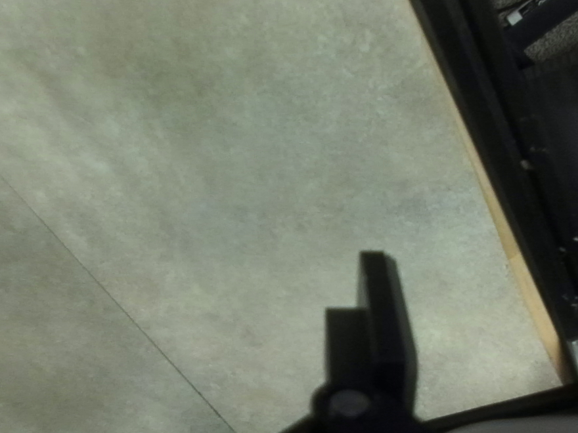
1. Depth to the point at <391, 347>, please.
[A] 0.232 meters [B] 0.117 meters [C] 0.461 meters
[B]
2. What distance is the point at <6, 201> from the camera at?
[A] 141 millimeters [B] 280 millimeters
[B]
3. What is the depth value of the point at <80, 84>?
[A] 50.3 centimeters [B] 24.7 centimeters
[B]
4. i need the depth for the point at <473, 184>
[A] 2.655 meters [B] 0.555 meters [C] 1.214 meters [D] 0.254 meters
[D]
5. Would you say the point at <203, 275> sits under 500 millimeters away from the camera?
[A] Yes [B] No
[A]
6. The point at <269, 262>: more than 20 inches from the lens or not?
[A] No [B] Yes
[A]
